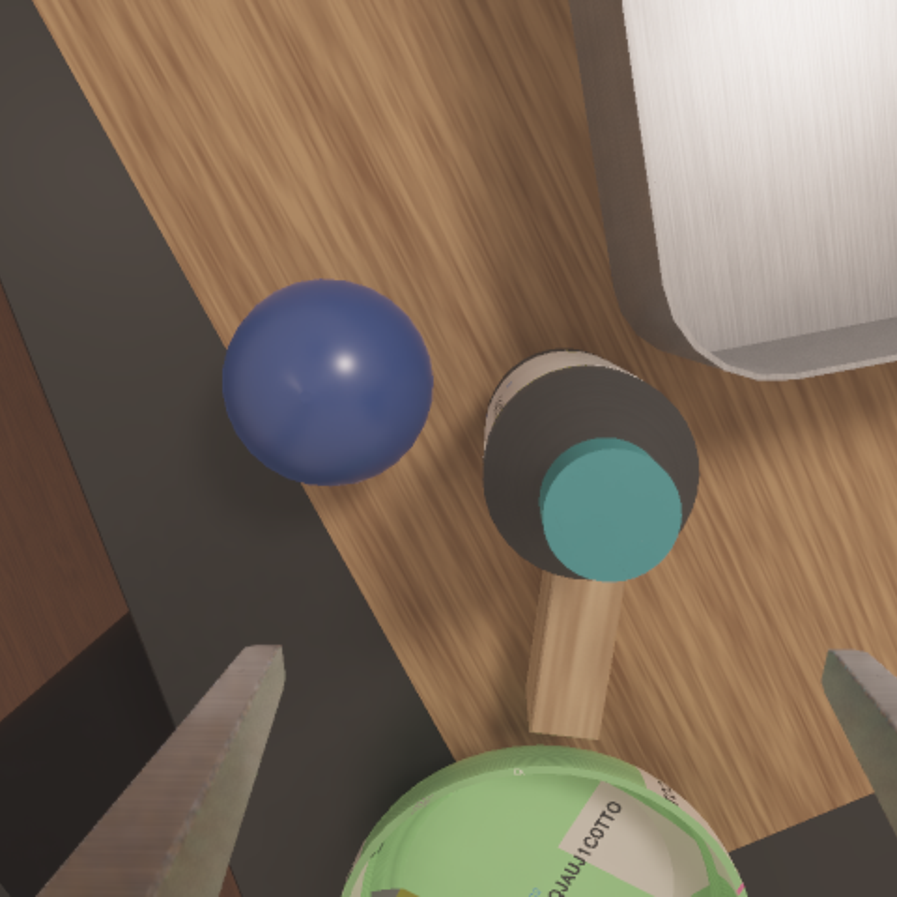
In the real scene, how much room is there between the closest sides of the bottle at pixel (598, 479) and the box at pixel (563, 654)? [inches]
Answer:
0.6
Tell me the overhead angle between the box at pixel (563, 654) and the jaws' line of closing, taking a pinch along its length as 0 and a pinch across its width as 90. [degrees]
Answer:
83
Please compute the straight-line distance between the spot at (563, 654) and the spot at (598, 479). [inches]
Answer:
4.8
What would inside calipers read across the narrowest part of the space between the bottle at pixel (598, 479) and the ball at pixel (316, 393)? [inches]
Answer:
0.8
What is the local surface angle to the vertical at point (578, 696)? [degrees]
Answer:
90
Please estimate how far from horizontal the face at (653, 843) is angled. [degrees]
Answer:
1
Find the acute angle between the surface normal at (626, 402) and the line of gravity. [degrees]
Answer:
57
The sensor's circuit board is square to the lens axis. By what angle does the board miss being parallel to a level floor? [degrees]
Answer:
12
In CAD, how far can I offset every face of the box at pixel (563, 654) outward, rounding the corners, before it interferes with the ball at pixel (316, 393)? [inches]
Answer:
2.5
